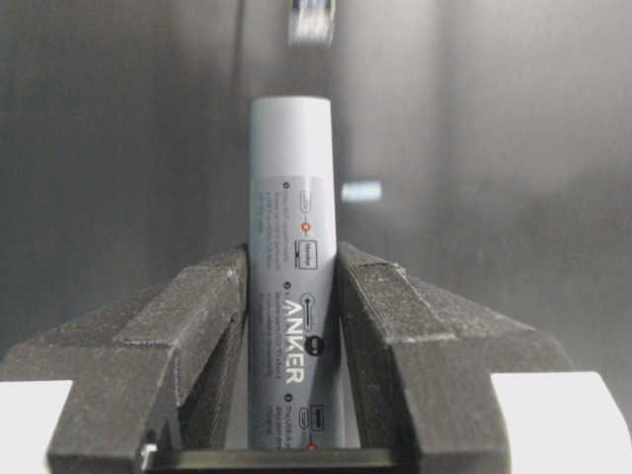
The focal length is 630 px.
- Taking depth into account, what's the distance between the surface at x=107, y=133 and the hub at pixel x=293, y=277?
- about 0.180m
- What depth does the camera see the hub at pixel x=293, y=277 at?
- about 0.144m
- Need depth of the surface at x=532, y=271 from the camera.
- about 0.295m
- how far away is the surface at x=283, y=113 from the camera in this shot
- about 0.153m
